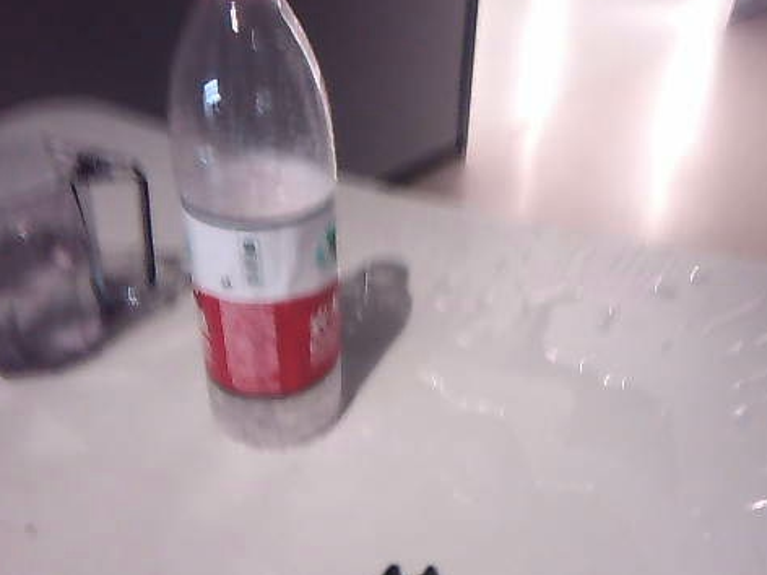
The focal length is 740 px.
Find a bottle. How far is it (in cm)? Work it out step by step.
Position in the image: (260, 247)
Edges: (178, 188), (334, 173)
Size in the image = sqrt((334 - 178)^2 + (188 - 173)^2) = 157 px
True size ≈ 6.1 cm
Depth = focal length * true size / size in the image = 740 * 6.1 / 157 = 28.8 cm
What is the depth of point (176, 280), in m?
0.48
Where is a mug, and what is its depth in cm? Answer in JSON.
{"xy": [33, 263], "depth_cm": 36.2}
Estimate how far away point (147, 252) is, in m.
0.43
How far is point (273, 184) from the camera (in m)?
0.29
